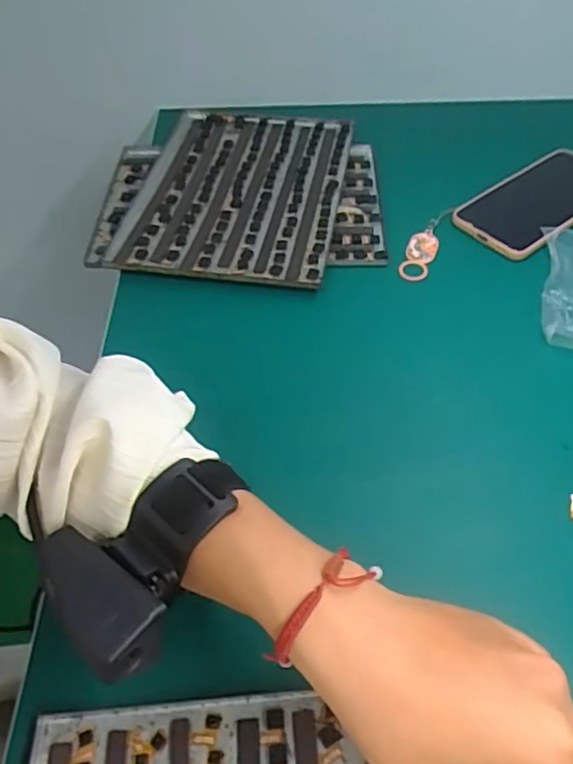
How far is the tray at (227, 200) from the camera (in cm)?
57.1
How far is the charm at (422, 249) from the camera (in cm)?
51.7
